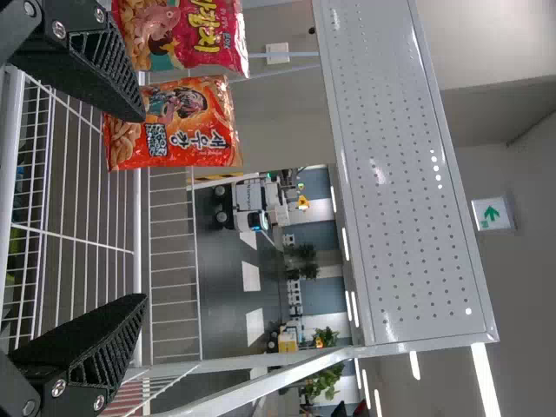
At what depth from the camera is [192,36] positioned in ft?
1.889

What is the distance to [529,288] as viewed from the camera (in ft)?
7.316

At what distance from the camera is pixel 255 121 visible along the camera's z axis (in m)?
1.752

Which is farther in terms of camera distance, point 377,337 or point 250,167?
point 250,167

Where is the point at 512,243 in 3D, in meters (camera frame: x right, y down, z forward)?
(1.597, 0.258, 2.346)

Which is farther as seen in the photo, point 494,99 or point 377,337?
point 494,99

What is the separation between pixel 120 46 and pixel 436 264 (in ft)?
1.679

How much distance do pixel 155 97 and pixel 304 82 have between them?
4.263ft

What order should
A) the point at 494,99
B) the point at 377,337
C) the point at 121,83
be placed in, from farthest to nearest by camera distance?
1. the point at 494,99
2. the point at 377,337
3. the point at 121,83

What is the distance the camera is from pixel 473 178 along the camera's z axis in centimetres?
240.5

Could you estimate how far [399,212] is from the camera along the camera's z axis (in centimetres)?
54.0

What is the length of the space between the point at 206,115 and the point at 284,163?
1.771m

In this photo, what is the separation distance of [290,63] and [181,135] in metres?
1.395

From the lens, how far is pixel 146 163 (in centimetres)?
51.6

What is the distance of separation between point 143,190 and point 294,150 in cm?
162.1

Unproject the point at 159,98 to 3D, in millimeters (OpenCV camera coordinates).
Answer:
(-191, -169, 532)

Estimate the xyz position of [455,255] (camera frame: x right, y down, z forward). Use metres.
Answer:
(0.264, 0.075, 0.518)

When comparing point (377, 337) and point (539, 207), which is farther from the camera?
point (539, 207)

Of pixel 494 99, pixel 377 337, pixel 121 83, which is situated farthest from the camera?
pixel 494 99

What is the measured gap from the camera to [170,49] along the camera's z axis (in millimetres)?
574

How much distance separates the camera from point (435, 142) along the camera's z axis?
1.853 ft

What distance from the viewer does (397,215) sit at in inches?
21.17

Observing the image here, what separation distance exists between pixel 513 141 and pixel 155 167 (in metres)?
2.497
